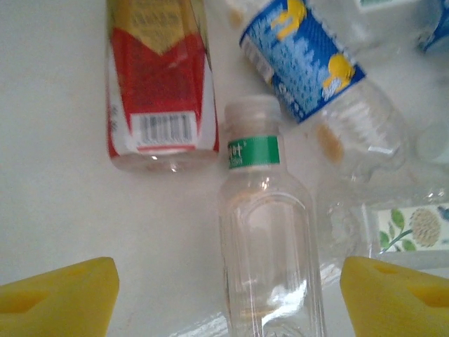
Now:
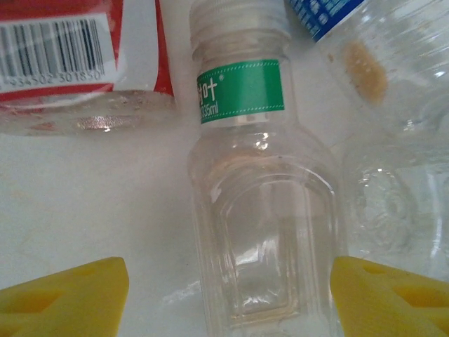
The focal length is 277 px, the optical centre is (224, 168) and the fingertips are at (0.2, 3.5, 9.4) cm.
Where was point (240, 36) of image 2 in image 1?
[255, 122]
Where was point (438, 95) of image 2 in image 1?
[369, 160]
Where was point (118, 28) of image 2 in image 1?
[200, 118]
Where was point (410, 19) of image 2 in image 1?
[350, 116]
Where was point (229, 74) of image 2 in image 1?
[248, 142]
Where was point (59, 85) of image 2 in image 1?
[169, 144]
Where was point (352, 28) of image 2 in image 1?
[318, 119]
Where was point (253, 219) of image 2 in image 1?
[260, 228]
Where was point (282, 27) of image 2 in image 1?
[278, 117]
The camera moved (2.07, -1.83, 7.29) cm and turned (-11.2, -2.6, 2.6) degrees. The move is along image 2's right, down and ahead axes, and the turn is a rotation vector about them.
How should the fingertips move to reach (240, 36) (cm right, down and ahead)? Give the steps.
In image 1: (255, 122)
Lens distortion: small
With the camera's turn undone = (255, 122) rotated by (11.2, 2.6, -2.6) degrees = (266, 61)
Disparity in x = 266 − 240 = 26 px
Pixels from centre = 266 − 224 = 42 px
Depth = (focal length × move right − pixels from centre × move ahead) ÷ disparity = (277 × 2.07 − 42 × 7.29) ÷ 26 = (573.39 − 306.18) ÷ 26 = 267.21 ÷ 26 = 10.3 cm
Right of the camera = (x − centre x) × depth ÷ focal length = (240 − 224) × 10.3 ÷ 277 = 0.6 cm
Down from the camera = (y − centre y) × depth ÷ focal length = (36 − 168) × 10.3 ÷ 277 = -4.9 cm
From the fingertips = (right, down, depth) − fingertips = (0.6, -4.9, 10.3) − (0.2, 3.5, 9.4) = (0.4, -8.4, 0.9) cm
Would closing now pinch that exact spot? no
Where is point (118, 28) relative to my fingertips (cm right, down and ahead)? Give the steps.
In image 1: (200, 118)
Lens distortion: small
With the camera's turn undone = (200, 118) rotated by (11.2, 2.6, -2.6) degrees = (208, 60)
Disparity in x = 208 − 118 = 90 px
Pixels from centre = 208 − 224 = -16 px
Depth = (focal length × move right − pixels from centre × move ahead) ÷ disparity = (277 × 2.07 − (-16) × 7.29) ÷ 90 = (573.39 − (-116.64)) ÷ 90 = 690.03 ÷ 90 = 7.7 cm
Right of the camera = (x − centre x) × depth ÷ focal length = (118 − 224) × 7.7 ÷ 277 = -2.9 cm
Down from the camera = (y − centre y) × depth ÷ focal length = (28 − 168) × 7.7 ÷ 277 = -3.9 cm
From the fingertips = (right, down, depth) − fingertips = (-2.9, -3.9, 7.7) − (0.2, 3.5, 9.4) = (-3.1, -7.4, -1.7) cm
Would closing now pinch that exact spot? no
